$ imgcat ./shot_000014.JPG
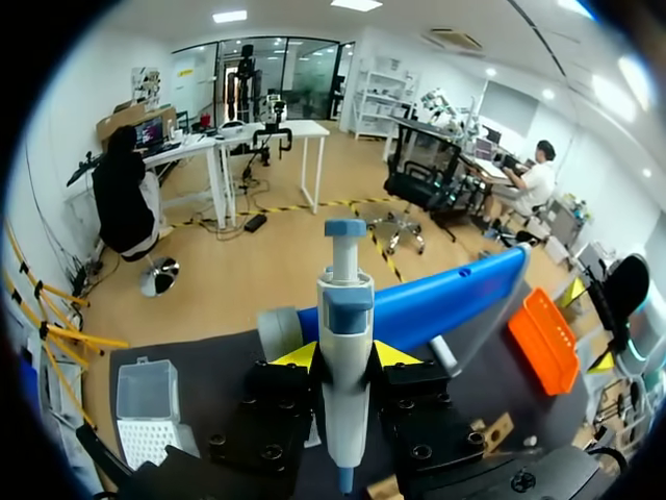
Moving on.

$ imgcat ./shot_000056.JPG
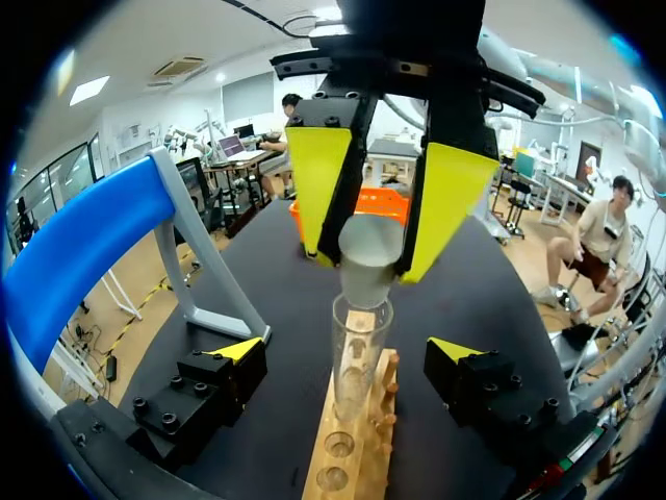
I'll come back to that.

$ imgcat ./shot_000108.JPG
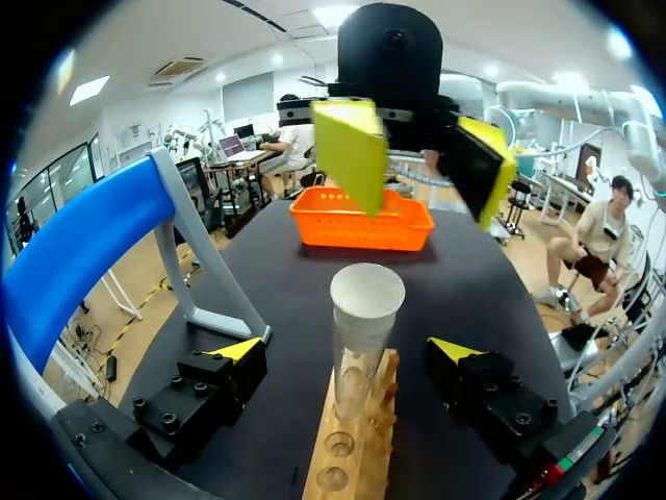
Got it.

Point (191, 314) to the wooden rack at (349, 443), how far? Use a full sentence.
The straight-line distance between point (191, 314) and the wooden rack at (349, 443) is 0.30 metres.

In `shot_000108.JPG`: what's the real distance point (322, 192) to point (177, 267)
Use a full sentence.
The distance from point (322, 192) to point (177, 267) is 0.39 metres.

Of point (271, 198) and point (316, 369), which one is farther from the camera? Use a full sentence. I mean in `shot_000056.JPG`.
Of point (316, 369) and point (271, 198), the one sitting further away is point (271, 198).

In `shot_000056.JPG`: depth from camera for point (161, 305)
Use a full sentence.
Seen from the camera, point (161, 305) lies at a depth of 1.29 metres.

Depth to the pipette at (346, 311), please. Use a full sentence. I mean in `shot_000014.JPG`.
The distance from the camera to the pipette at (346, 311) comes out to 0.08 metres.

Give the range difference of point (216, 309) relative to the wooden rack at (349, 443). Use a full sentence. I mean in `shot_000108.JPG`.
From the viewpoint, point (216, 309) is farther than the wooden rack at (349, 443) by approximately 0.16 metres.

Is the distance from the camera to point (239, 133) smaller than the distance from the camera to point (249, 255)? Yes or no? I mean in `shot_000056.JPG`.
No.

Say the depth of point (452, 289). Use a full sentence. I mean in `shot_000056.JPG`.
Point (452, 289) lies at roughly 0.37 metres from the camera.

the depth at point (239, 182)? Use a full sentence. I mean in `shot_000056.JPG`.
Point (239, 182) lies at roughly 2.53 metres from the camera.

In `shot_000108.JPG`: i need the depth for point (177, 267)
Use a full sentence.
Point (177, 267) is at a depth of 0.24 metres.

